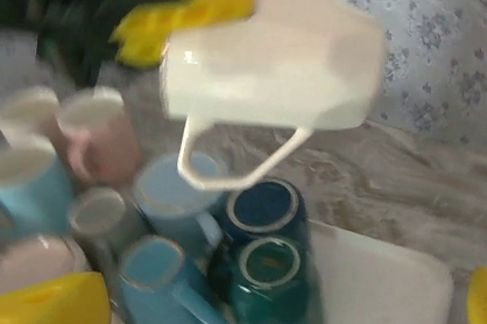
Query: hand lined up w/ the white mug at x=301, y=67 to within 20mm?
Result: Yes.
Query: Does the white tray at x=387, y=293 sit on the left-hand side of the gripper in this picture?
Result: No.
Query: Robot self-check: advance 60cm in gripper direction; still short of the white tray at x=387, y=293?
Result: No.
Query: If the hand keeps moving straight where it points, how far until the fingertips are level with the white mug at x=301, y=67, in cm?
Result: 14cm.
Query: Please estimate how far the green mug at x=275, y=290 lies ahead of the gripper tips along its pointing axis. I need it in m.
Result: 0.19m.
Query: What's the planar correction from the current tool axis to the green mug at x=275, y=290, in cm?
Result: 1cm to the left, 19cm down.
